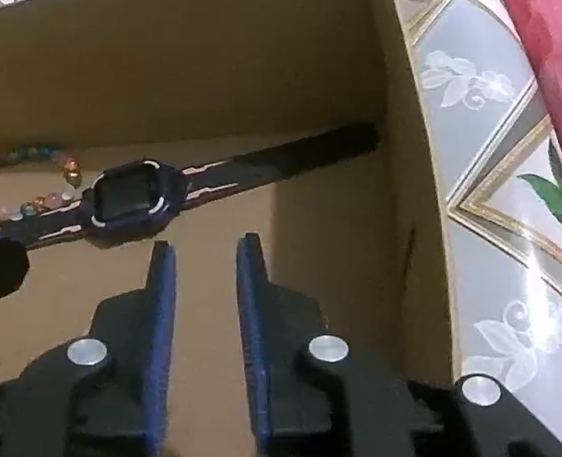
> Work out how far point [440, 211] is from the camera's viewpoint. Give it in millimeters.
Somewhere near 115 millimeters.
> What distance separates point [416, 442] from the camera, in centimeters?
The camera is 7.5 centimeters from point [416, 442].
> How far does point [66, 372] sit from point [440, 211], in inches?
About 3.4 inches.
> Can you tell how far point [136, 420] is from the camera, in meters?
0.071 meters from the camera.
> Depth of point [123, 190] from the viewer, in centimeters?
It's 26.2 centimeters away.
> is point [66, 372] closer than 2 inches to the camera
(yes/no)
no
